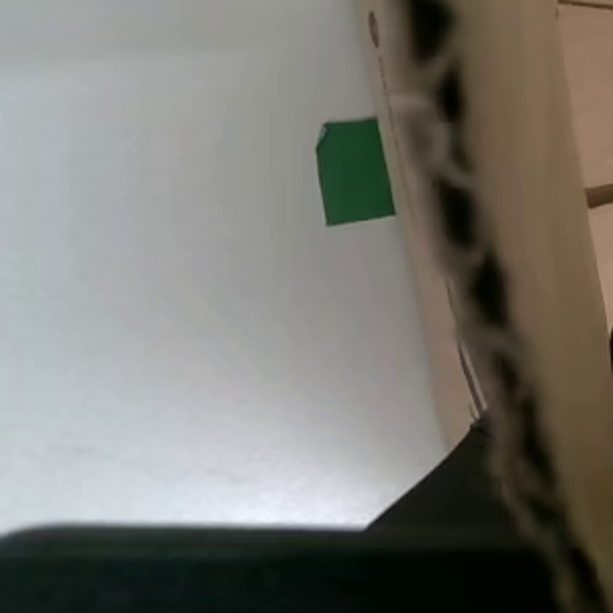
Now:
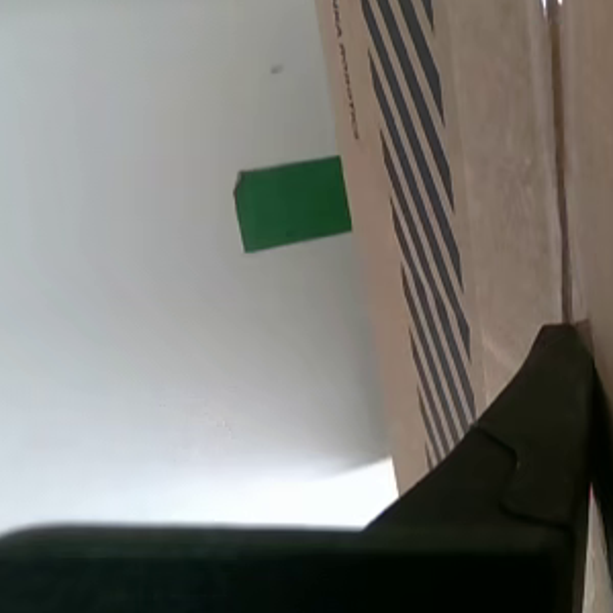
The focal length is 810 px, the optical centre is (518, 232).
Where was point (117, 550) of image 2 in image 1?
on the gripper
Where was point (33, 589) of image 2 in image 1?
on the gripper
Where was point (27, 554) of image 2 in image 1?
on the gripper
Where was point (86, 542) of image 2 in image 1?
on the gripper
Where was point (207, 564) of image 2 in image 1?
on the gripper
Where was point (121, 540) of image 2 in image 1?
on the gripper
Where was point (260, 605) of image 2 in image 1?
on the gripper
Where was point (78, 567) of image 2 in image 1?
on the gripper
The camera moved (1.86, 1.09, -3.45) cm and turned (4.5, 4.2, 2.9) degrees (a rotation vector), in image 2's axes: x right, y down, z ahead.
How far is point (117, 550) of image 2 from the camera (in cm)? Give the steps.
In image 1: it moves with the camera, so can't triangulate
Depth ≈ 3.5 cm
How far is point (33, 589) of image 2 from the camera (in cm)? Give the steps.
In image 1: it moves with the camera, so can't triangulate
Depth ≈ 3.5 cm
